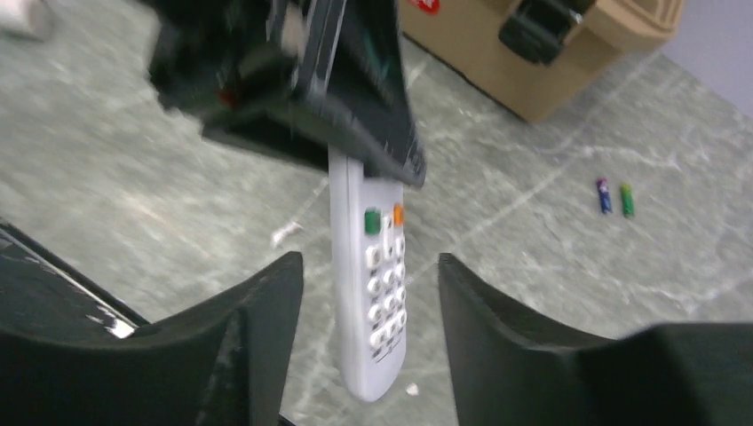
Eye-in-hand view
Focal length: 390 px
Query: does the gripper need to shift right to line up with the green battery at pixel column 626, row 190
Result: yes
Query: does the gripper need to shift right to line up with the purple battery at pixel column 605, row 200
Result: yes
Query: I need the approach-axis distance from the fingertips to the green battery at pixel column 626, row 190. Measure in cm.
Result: 24.3 centimeters
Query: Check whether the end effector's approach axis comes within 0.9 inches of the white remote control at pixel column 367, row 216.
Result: yes
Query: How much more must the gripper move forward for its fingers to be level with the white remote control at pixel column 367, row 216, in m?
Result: 0.011 meters
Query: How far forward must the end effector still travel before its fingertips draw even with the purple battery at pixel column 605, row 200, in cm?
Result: 22.4 centimeters
